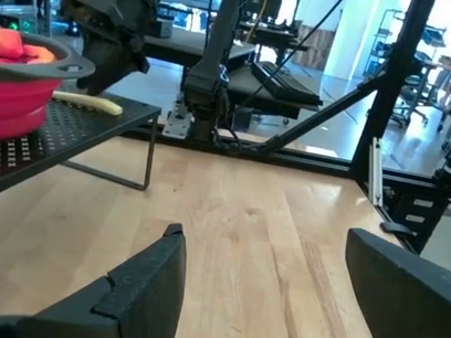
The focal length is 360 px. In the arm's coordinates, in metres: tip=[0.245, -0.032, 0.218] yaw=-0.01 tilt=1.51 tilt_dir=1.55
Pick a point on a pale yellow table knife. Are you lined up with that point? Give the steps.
Pale yellow table knife: pixel (87, 103)
Going straight down, the gripper lands: below the image
Error right in the image ≈ -0.183 m
Error up in the image ≈ 0.362 m
Image right, in the arm's axes = (cos(yaw), sin(yaw)) = (cos(-0.01), sin(-0.01)) = (1.000, -0.010)
Image up, in the arm's axes = (-sin(yaw), cos(yaw)) = (0.010, 1.000)
Move = error right × image right + error up × image up = -0.183 × (1.000, -0.010) + 0.362 × (0.010, 1.000) = (-0.179, 0.364) m
New position = tip + move = (0.245, -0.032) + (-0.179, 0.364) = (0.066, 0.332) m
Distance to move = √((-0.179)² + 0.364²) = 0.406 m
Lined up (within 0.02 m)? 0.406 ≥ 0.02, so no
